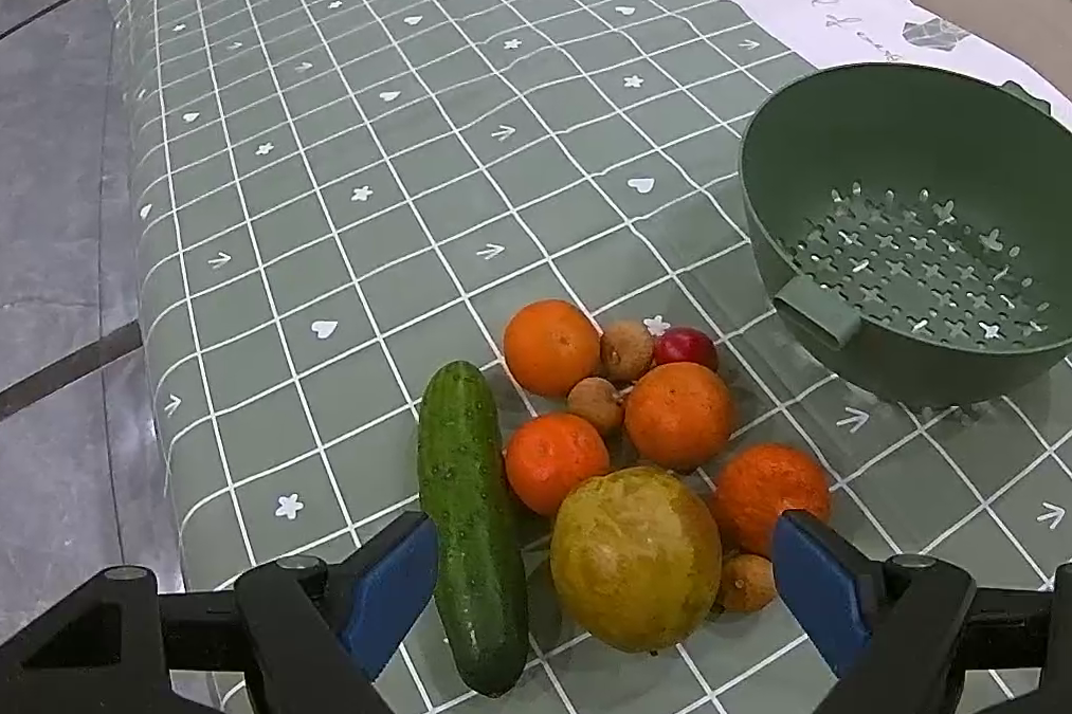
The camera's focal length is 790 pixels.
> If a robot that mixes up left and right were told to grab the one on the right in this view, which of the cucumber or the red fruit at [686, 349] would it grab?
the cucumber
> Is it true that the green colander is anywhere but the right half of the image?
no
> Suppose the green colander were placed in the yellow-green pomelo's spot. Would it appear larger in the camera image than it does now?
yes
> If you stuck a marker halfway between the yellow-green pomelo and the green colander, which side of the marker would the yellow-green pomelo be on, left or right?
left
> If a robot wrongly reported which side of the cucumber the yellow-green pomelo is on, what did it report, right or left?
left
